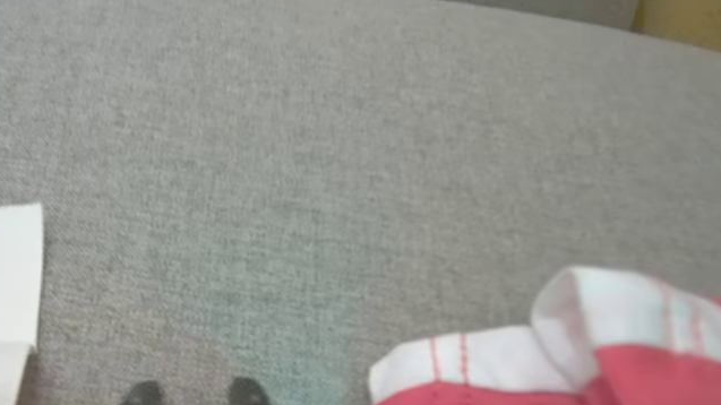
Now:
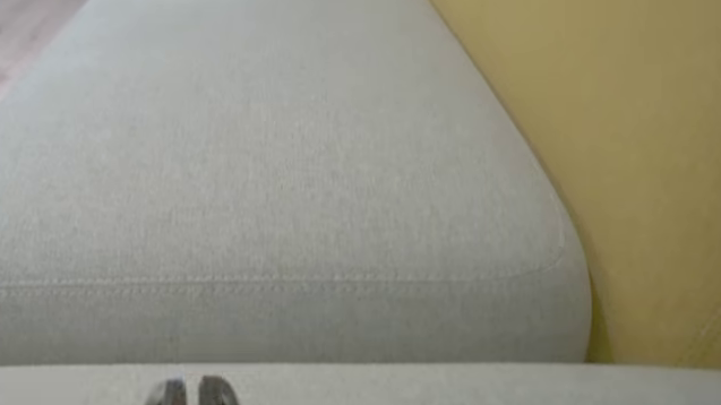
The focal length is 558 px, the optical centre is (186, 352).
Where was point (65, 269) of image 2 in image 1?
out of view
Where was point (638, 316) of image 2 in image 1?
[688, 23]
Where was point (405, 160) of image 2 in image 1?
out of view
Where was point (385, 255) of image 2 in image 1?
out of view
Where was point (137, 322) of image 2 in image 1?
out of view
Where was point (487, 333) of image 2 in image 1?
[515, 7]
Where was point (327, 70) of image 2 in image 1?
out of view
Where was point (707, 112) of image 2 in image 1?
out of view
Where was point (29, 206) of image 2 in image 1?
out of view
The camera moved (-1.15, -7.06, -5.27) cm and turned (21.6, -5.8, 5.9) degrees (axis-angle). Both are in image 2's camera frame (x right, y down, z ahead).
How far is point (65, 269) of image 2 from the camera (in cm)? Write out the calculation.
In image 1: out of view, so can't triangulate
Depth ≈ 40.0 cm
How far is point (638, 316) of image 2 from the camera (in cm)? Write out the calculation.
In image 1: (688, 23)
Lens distortion: too large to triangulate
Depth ≈ 36.8 cm
